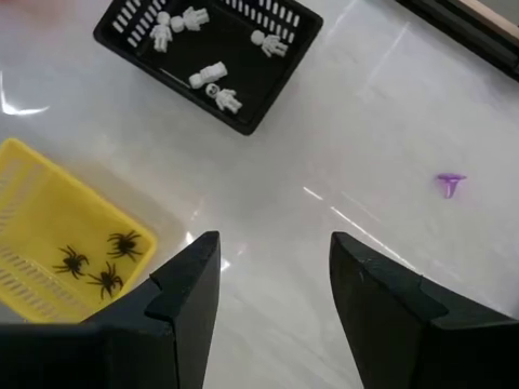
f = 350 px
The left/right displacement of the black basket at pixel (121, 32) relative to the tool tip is 12.1 centimetres to the left.
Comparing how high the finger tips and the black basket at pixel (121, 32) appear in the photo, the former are lower.
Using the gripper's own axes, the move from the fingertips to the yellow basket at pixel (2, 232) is 24.3 centimetres to the left, 9.5 centimetres down and 19.9 centimetres forward.
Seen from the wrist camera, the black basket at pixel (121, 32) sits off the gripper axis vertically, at 8.0 centimetres up.
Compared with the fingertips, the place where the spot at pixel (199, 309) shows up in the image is lower.
